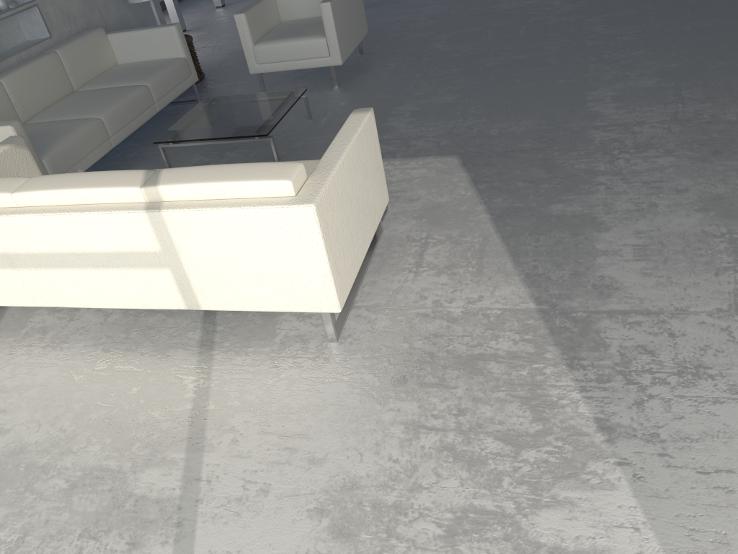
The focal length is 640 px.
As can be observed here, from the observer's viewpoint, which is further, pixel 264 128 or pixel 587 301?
pixel 264 128

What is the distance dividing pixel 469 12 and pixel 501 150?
9.73 ft

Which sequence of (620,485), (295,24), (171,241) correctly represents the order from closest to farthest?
(620,485) → (171,241) → (295,24)

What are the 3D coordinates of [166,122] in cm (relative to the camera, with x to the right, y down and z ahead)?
(-151, -116, 478)

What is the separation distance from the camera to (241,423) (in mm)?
2111

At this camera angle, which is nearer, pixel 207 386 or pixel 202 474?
pixel 202 474

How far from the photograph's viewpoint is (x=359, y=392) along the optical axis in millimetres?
2134

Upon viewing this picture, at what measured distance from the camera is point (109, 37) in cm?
487

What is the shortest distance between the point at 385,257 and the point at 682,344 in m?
1.21

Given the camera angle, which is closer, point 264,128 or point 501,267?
point 501,267

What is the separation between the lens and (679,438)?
5.82ft

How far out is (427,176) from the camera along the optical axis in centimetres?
332

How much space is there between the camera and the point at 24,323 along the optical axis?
9.34ft

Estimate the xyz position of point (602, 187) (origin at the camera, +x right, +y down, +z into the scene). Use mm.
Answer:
(1072, -411, 2931)

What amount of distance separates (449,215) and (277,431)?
1.37 metres

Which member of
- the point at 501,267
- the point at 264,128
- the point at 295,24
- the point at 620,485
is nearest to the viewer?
the point at 620,485

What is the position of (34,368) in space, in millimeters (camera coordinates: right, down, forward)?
(-1338, 365, 2560)

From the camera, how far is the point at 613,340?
83.7 inches

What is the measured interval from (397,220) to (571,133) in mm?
1161

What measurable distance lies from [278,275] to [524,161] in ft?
5.39

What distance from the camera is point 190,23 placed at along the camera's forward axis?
25.0 feet

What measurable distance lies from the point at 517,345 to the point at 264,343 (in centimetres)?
94

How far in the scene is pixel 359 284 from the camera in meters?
2.61
